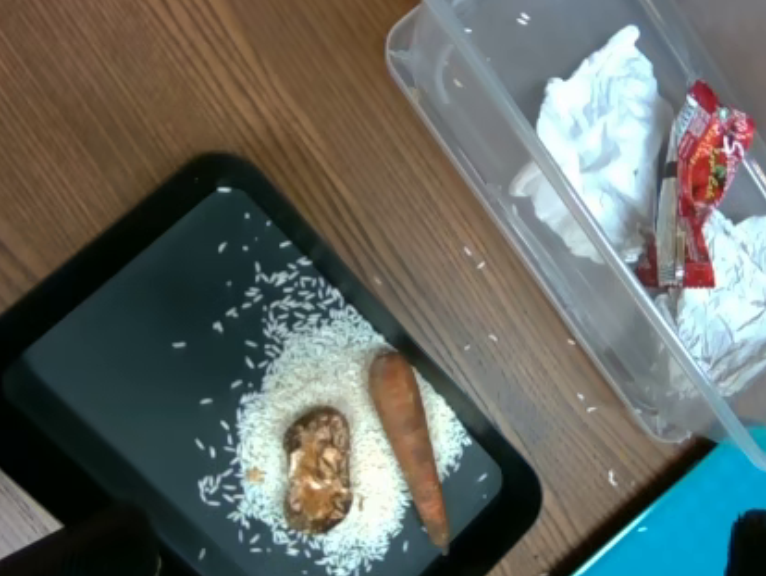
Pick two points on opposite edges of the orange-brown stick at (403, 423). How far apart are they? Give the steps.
Physical span ≈ 12.3 cm
Opposite edges: (383, 353), (441, 547)
Apparent span = √((441 − 383)² + (547 − 353)²) = 202 px
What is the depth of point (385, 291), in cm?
36.0
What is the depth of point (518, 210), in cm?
36.9
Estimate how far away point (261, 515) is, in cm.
34.0
